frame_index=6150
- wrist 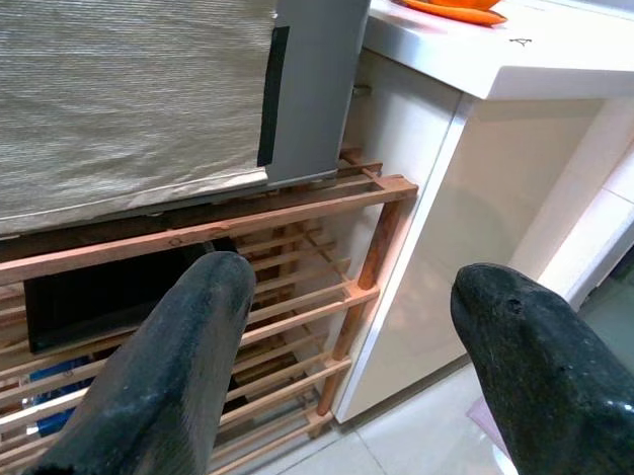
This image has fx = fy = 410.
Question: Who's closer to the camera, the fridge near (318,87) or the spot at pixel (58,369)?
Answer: The fridge near (318,87).

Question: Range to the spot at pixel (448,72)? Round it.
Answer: 42 cm.

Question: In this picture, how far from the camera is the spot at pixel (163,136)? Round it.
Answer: 31 cm.

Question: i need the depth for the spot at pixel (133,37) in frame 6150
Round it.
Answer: 26 cm.

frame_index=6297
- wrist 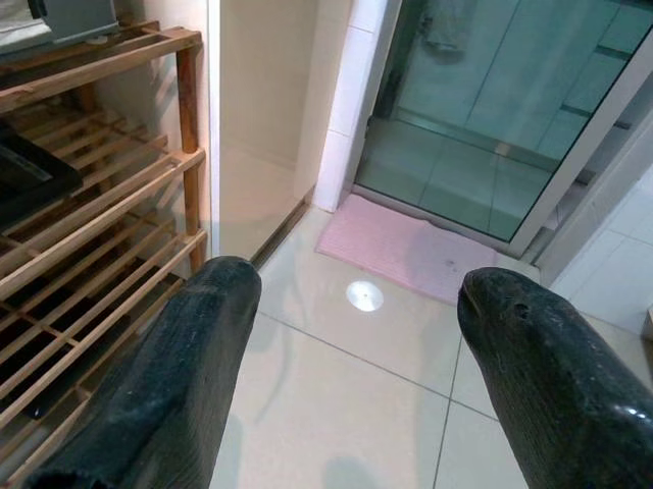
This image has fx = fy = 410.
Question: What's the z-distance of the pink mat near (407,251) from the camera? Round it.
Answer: 120 cm.

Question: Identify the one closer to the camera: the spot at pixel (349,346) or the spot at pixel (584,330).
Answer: The spot at pixel (584,330).

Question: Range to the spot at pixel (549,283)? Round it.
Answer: 115 cm.

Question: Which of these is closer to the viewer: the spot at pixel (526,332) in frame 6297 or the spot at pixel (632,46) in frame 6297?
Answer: The spot at pixel (526,332) in frame 6297.

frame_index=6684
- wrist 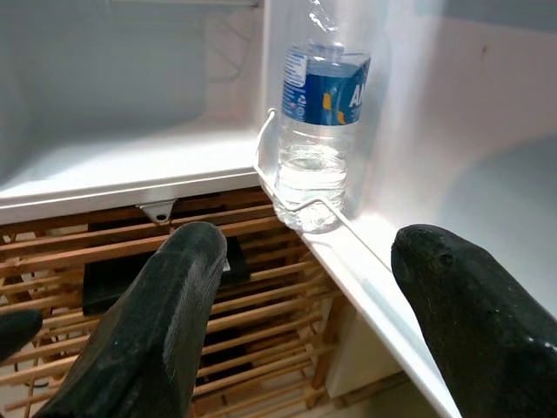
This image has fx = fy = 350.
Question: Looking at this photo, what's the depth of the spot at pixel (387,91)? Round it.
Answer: 26 cm.

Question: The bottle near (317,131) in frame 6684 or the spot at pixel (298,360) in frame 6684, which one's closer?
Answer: The bottle near (317,131) in frame 6684.

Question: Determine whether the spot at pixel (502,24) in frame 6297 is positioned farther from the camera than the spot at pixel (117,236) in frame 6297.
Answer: Yes.

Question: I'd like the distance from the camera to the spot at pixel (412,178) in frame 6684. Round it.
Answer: 26 cm.

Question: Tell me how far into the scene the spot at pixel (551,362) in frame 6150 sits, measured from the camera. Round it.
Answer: 6 cm.

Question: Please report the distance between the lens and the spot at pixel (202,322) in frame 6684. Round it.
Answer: 8 cm.

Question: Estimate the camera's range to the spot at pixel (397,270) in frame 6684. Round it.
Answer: 10 cm.

